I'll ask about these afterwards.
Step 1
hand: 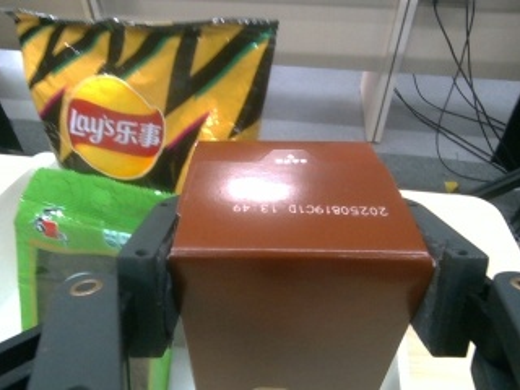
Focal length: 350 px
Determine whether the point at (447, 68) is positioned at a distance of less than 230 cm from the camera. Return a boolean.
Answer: True
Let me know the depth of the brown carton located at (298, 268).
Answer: 7.2 cm.
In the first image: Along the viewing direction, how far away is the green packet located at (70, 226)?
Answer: 18.7 cm.
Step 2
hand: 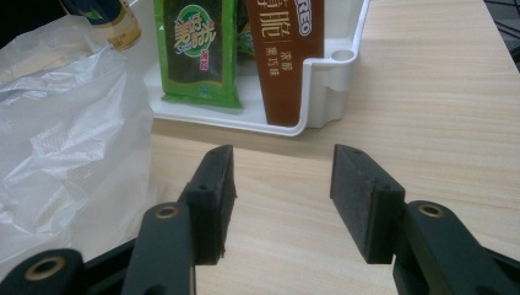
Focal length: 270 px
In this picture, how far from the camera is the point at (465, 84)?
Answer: 26.1 cm.
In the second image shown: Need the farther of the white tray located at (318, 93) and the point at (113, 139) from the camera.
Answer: The white tray located at (318, 93).
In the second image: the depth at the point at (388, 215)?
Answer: 7.3 cm.
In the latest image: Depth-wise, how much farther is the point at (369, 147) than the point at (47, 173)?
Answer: 10.7 cm.
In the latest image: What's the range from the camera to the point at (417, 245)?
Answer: 6.1 cm.
